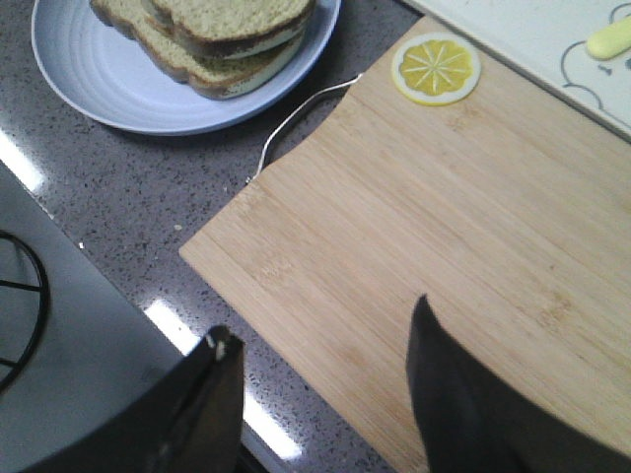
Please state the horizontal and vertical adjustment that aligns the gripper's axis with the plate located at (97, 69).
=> 6.6 in to the left, 2.0 in up
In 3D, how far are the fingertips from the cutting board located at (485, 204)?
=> Approx. 8.3 in
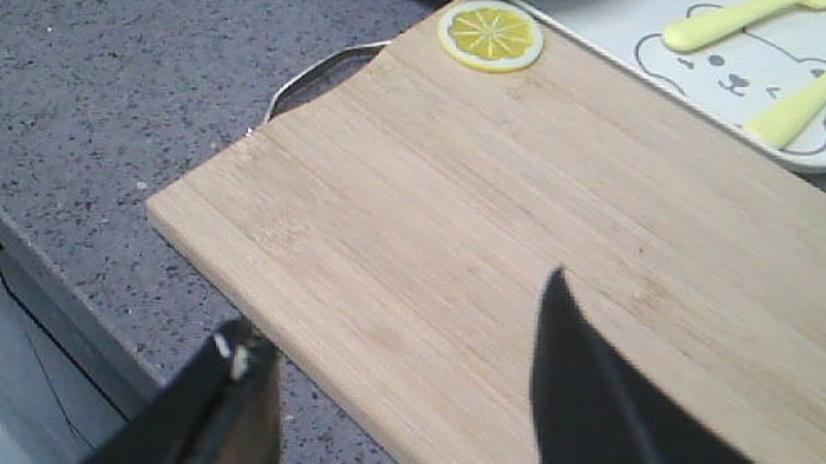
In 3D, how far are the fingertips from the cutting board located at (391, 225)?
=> Approx. 9.8 in
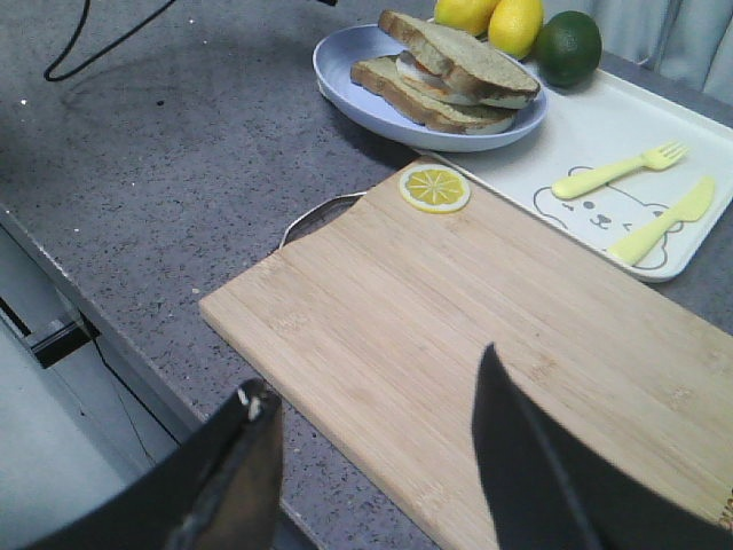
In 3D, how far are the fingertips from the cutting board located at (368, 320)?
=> Approx. 9.8 in
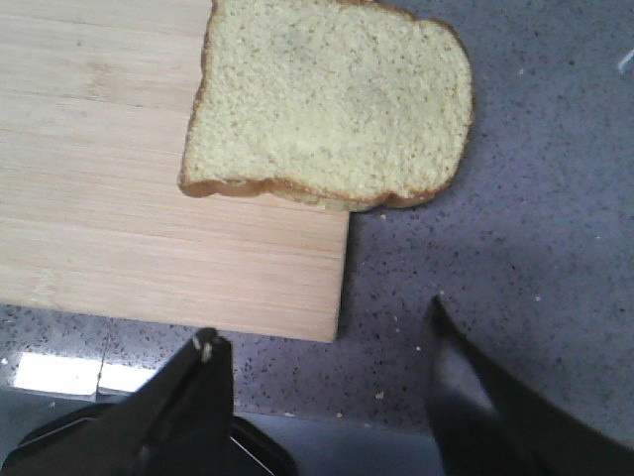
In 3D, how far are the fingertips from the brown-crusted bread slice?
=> Approx. 6.3 in
